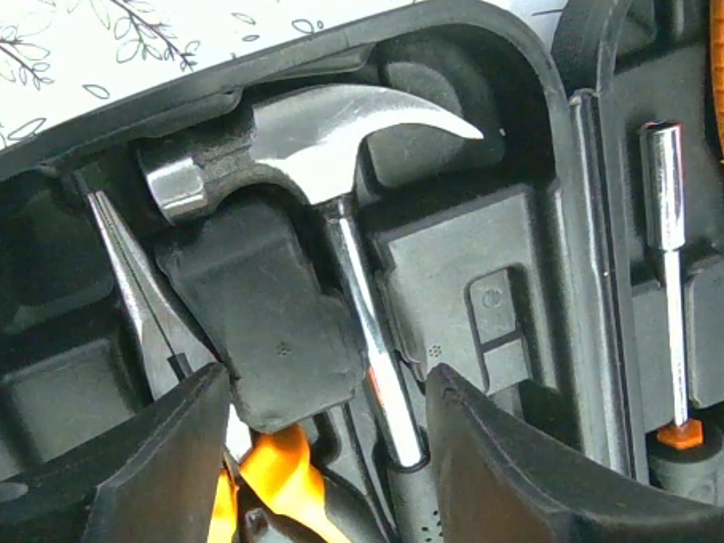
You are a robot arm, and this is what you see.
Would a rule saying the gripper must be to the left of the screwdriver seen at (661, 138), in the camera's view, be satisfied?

yes

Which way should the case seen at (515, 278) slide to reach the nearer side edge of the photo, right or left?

right

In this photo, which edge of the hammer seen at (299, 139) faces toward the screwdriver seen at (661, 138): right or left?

right

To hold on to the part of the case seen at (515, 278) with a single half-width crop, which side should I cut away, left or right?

left

